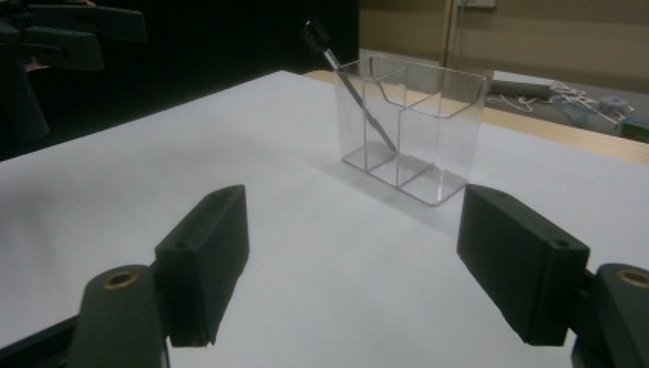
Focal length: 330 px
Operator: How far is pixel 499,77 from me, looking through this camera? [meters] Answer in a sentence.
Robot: Along the camera's viewing axis, pixel 499,77 is 1.988 m out.
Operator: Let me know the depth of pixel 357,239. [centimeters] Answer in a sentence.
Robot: Pixel 357,239 lies at roughly 27.0 cm from the camera.
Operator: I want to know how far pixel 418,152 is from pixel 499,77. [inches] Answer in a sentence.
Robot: Measured point to point, pixel 418,152 and pixel 499,77 are 81.3 in apart.
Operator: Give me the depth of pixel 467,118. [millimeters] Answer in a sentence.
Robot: From the viewpoint of this photo, pixel 467,118 is 263 mm away.
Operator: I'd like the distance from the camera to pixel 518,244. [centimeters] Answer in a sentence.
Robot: Along the camera's viewing axis, pixel 518,244 is 7.6 cm out.
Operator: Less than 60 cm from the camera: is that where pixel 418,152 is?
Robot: Yes.
